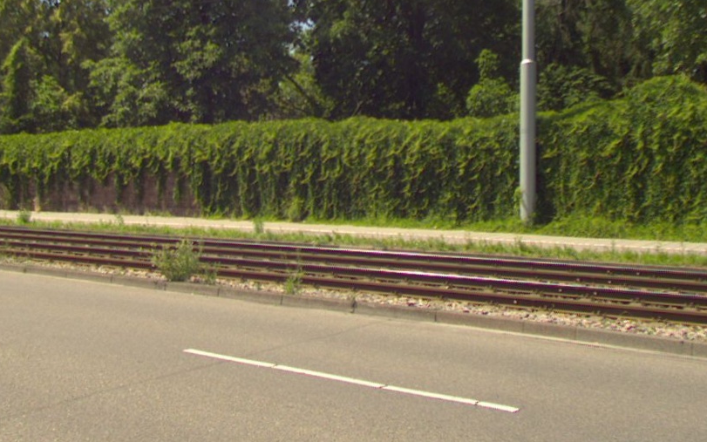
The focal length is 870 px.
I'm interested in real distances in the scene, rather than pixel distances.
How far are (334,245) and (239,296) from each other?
7.97 m

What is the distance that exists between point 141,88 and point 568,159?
1645 centimetres

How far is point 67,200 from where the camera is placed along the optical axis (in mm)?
30876

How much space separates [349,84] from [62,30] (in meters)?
20.1

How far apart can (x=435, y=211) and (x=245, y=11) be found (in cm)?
1766

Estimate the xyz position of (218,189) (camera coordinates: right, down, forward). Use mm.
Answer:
(-4235, -930, 26848)

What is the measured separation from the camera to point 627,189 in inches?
811

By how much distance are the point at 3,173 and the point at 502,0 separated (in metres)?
19.8

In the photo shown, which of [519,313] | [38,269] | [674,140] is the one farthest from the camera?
[674,140]

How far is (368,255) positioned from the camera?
56.2ft

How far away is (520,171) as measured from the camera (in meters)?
21.9

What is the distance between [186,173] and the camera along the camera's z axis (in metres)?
27.4

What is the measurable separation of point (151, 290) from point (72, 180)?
20278 millimetres

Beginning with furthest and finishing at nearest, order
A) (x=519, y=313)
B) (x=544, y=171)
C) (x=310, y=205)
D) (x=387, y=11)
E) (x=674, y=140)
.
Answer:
(x=387, y=11) > (x=310, y=205) > (x=544, y=171) > (x=674, y=140) > (x=519, y=313)

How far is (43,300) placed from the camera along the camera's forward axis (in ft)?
34.4

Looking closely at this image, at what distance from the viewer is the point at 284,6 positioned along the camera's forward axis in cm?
3166

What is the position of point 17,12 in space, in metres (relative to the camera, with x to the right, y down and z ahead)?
(-17.79, -10.72, 43.57)

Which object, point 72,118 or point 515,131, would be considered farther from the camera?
point 72,118

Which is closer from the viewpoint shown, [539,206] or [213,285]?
[213,285]

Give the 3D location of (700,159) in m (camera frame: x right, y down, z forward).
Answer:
(7.20, -1.31, 19.84)

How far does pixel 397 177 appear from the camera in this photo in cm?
2356

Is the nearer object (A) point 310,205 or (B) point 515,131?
(B) point 515,131

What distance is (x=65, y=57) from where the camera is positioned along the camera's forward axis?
41597 mm
